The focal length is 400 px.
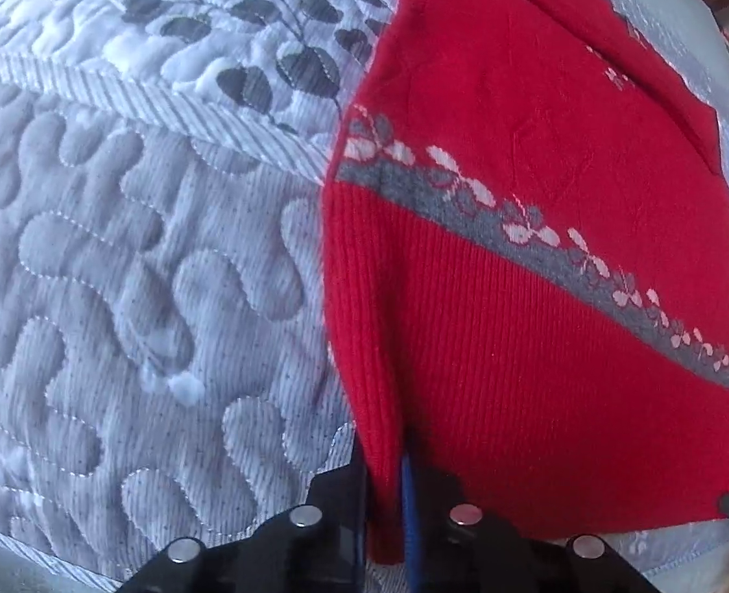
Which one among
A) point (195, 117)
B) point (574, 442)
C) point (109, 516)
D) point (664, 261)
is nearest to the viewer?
point (109, 516)

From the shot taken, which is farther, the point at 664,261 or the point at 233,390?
the point at 664,261

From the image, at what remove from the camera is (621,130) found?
0.233 m

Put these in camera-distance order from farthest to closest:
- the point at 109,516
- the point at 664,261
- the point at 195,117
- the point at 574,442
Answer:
the point at 664,261
the point at 574,442
the point at 195,117
the point at 109,516

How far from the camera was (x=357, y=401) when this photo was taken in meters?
0.108

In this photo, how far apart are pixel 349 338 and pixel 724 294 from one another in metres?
0.346

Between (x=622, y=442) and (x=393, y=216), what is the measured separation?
0.152m

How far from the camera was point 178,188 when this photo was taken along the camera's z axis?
0.110m

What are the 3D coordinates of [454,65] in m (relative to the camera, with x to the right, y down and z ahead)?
(0.043, -0.117, 0.172)

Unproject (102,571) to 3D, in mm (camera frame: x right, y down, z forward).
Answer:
(-85, 83, 83)

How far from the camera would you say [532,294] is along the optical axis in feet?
0.495

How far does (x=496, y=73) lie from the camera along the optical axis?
18.4 cm

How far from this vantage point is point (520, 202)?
16.2 cm

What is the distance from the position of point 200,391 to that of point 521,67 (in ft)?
0.770

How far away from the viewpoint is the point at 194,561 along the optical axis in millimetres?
59

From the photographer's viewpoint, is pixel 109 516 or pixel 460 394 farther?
pixel 460 394

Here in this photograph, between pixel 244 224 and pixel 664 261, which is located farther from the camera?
pixel 664 261

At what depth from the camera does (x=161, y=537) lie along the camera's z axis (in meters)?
0.090

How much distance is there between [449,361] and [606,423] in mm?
93

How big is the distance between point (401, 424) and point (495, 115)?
149 millimetres

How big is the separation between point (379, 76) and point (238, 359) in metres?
0.123

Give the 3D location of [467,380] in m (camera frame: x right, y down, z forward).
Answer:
(0.035, 0.028, 0.129)

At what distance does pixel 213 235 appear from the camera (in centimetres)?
11.2
